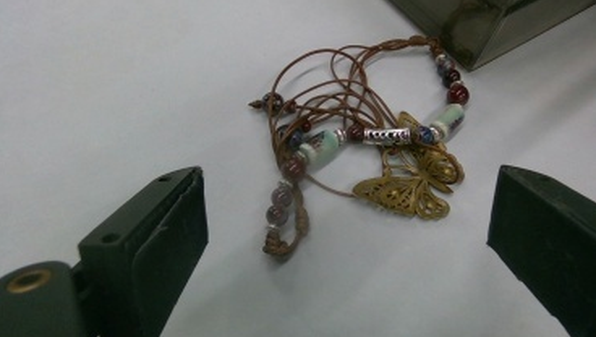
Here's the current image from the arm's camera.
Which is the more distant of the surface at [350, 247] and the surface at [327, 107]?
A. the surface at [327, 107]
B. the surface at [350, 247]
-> A
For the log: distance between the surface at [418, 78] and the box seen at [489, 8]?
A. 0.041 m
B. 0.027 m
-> A
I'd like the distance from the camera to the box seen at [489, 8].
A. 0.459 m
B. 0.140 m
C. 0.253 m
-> B
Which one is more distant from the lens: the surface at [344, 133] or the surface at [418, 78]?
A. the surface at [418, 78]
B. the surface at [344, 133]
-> A
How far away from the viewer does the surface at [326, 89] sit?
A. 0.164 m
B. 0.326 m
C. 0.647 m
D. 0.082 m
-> A
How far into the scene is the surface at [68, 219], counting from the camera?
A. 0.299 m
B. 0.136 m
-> B
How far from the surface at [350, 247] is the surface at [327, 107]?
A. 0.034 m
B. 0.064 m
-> B
